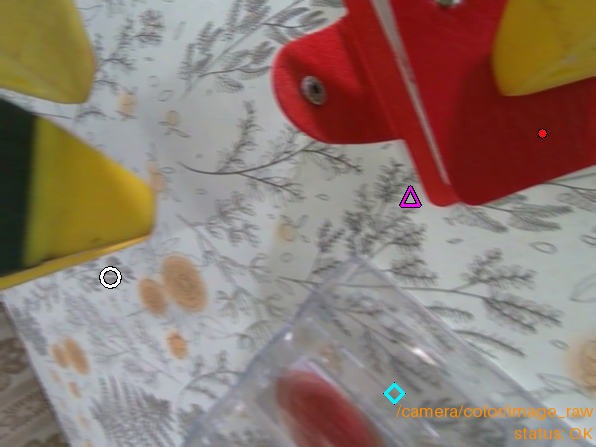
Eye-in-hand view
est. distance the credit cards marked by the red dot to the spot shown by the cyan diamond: 13.6 centimeters.
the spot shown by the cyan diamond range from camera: 18.7 centimeters.
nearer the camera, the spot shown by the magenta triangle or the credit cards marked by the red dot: The credit cards marked by the red dot.
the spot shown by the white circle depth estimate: 30.6 centimeters.
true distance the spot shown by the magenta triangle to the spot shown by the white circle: 24.5 centimeters.
